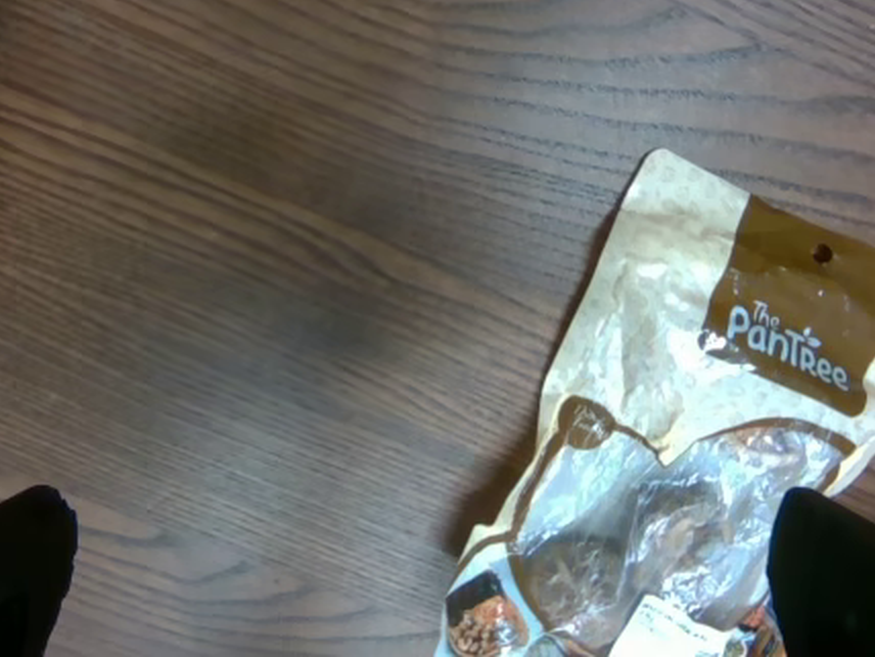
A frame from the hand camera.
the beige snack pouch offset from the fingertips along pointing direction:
5.5 in.
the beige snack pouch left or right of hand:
Right.
